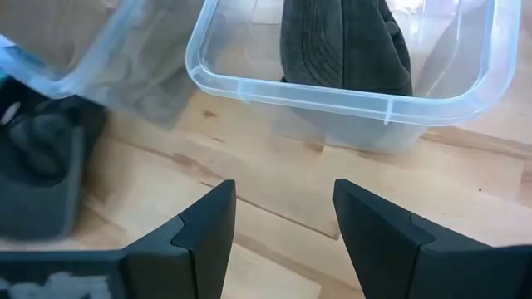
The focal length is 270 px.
How far off is the dark hat seen at (344,41) from the hand's fingertips, in m? 0.154 meters
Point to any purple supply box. I'd need a view that shows the purple supply box, and this one doesn't.
